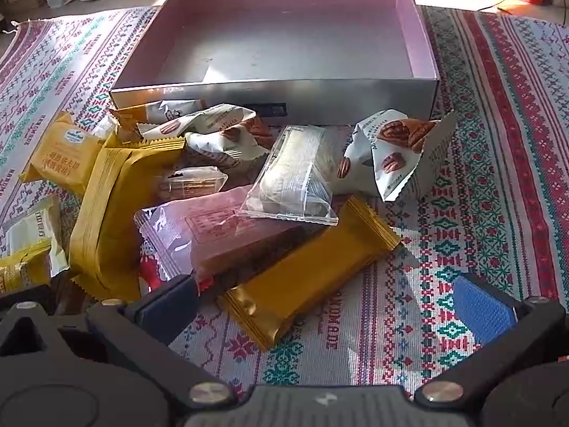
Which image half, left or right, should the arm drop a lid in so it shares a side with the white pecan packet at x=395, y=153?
right
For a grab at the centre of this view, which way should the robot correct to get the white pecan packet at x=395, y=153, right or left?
right
